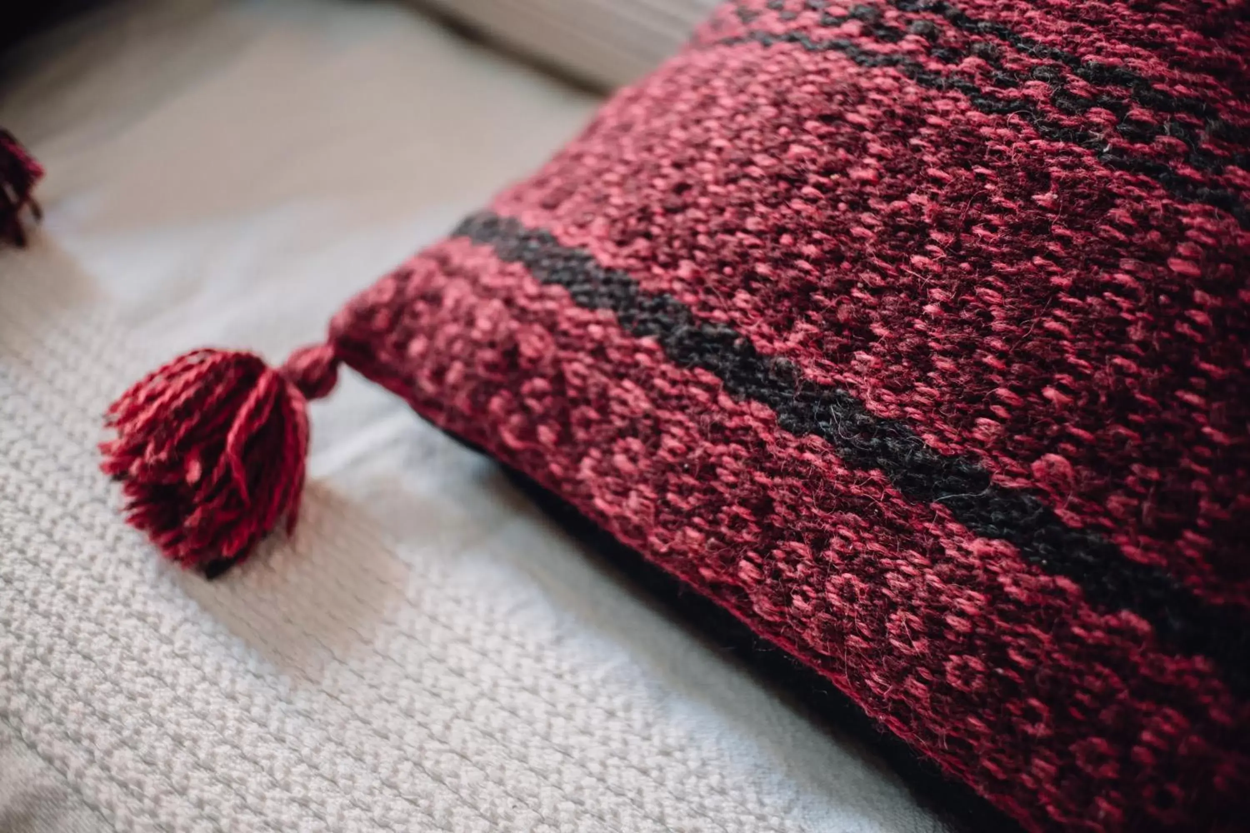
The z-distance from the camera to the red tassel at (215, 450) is 309mm.
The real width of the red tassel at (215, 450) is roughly 61mm.
